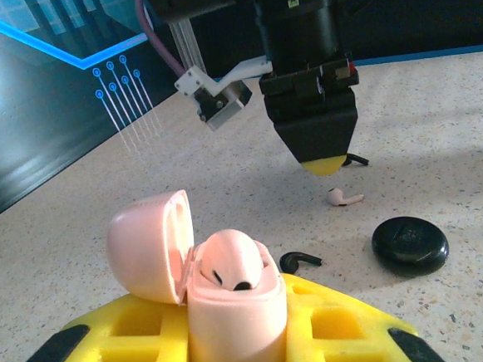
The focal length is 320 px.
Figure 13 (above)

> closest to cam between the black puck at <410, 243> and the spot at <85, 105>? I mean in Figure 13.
the black puck at <410, 243>
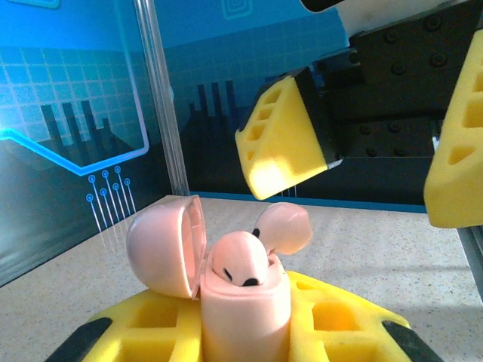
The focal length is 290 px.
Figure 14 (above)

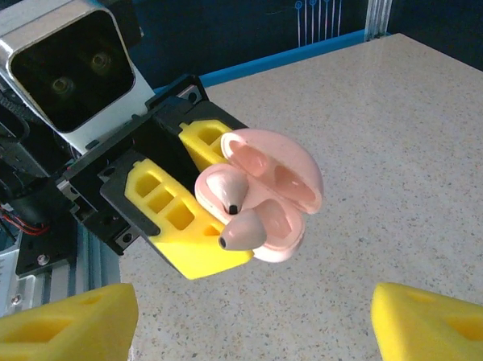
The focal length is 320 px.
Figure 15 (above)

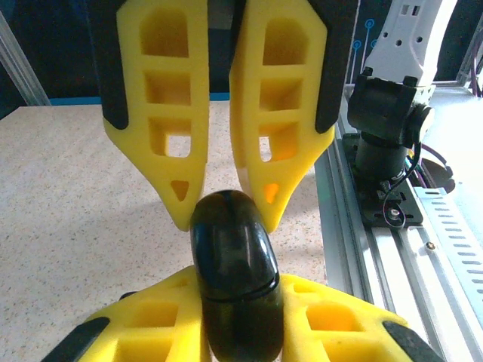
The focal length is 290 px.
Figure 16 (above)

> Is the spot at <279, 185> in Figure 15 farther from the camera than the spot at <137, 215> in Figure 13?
yes
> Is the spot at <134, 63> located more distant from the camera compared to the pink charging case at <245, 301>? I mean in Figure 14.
yes
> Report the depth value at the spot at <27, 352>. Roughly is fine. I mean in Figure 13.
0.27 m
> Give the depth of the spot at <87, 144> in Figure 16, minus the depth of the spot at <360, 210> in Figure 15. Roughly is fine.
0.16 m
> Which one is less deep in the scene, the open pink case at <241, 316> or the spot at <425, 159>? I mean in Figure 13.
the open pink case at <241, 316>
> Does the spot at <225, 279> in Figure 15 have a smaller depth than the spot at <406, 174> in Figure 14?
yes
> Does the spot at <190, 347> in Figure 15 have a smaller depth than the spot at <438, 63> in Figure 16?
yes
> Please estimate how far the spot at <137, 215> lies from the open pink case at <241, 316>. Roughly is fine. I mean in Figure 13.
0.03 m
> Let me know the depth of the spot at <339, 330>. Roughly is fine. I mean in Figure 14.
0.07 m
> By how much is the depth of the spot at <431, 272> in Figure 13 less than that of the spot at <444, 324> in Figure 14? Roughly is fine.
0.10 m
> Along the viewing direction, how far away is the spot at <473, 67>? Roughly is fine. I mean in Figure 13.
0.46 m
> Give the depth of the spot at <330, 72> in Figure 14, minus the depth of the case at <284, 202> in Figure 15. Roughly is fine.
0.05 m
